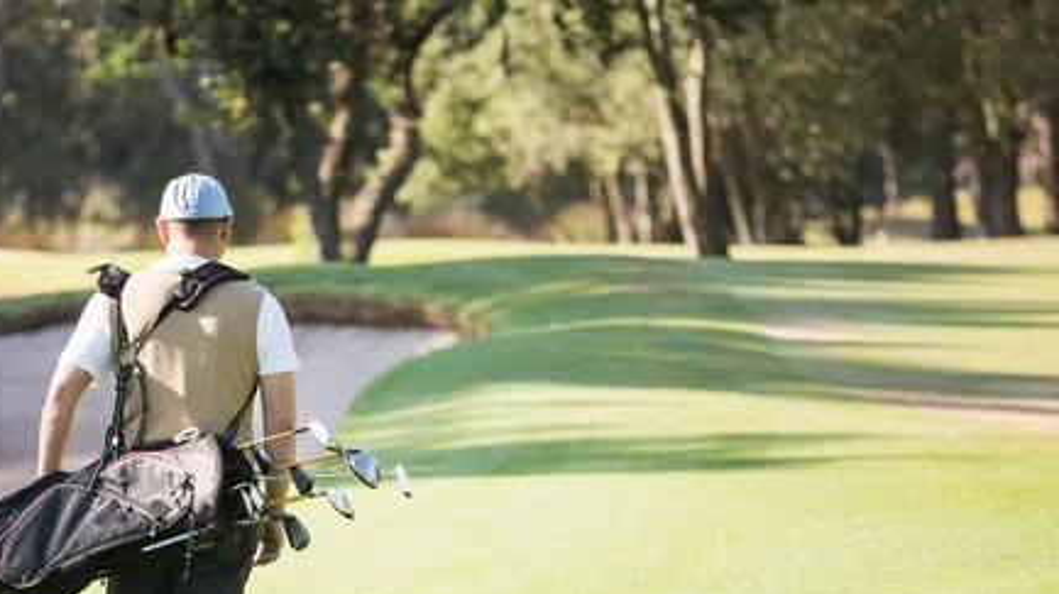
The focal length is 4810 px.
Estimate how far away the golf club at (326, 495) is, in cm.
1379.7
